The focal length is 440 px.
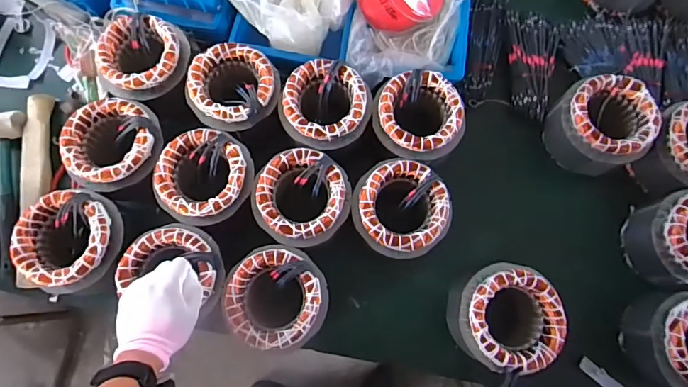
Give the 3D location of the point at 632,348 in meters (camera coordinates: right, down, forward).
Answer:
(0.457, 0.243, 0.724)

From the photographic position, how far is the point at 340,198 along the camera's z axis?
2.150 ft

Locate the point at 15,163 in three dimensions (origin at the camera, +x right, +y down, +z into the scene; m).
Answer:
(-0.585, -0.056, 0.783)

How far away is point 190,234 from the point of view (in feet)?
2.117

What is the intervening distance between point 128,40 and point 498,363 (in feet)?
2.491

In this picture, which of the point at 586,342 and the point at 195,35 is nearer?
the point at 195,35

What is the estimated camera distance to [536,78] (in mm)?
807

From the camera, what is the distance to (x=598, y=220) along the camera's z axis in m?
0.847

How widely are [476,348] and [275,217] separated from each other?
34.6 cm

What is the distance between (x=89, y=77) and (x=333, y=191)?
1.697 feet

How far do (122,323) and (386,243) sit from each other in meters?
0.370

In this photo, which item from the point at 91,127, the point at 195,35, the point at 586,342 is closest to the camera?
the point at 91,127

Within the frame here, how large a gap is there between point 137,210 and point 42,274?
19.5 cm

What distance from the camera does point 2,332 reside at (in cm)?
149.9

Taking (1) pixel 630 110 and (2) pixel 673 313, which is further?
(1) pixel 630 110

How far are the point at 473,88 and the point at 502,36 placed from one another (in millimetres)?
132

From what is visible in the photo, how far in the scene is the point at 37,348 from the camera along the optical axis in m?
1.451

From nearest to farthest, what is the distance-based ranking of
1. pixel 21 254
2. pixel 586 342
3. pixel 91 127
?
pixel 21 254 < pixel 91 127 < pixel 586 342

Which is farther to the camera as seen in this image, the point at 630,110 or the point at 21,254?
the point at 630,110

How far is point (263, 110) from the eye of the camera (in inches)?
28.01

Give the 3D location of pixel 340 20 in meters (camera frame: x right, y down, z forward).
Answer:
(-0.006, -0.300, 0.744)

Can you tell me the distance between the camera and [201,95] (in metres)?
0.678

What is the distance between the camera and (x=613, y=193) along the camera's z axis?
0.825 meters
